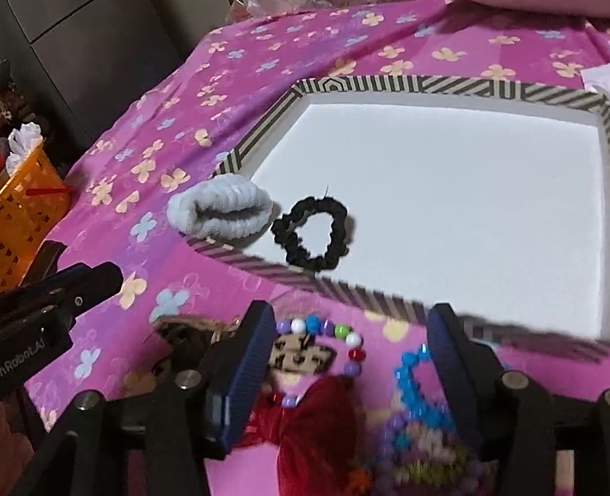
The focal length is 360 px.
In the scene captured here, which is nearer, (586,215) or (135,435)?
(135,435)

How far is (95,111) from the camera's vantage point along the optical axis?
108.8 centimetres

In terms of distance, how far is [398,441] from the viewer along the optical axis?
16.4cm

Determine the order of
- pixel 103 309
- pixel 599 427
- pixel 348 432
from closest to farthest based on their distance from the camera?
pixel 599 427 → pixel 348 432 → pixel 103 309

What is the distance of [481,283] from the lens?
0.671ft

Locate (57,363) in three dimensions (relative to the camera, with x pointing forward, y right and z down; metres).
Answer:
(0.304, -0.268, 0.128)

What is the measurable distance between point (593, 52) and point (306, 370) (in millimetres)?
497

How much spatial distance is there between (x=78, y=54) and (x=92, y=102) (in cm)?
19.2

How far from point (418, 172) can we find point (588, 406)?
24.3 cm

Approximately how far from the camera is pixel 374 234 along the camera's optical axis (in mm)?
259

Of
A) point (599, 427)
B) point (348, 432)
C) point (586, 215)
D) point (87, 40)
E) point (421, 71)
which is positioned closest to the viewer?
point (599, 427)

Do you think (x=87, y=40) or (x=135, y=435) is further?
(x=87, y=40)

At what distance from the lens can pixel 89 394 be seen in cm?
7.3

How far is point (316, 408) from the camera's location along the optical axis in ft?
0.568

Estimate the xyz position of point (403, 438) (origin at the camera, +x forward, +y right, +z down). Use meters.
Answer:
(0.164, 0.048, 0.100)

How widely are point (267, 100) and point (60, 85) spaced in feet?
3.348

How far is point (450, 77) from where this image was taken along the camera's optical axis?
0.287 metres

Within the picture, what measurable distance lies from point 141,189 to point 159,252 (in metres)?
0.123

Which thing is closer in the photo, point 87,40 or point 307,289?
point 307,289

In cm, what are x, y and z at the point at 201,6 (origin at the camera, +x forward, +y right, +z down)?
(136.7, -52.6, -111.7)

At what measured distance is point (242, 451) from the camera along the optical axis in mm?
198

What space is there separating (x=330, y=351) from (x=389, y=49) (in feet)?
1.411

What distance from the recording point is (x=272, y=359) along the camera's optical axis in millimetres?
209
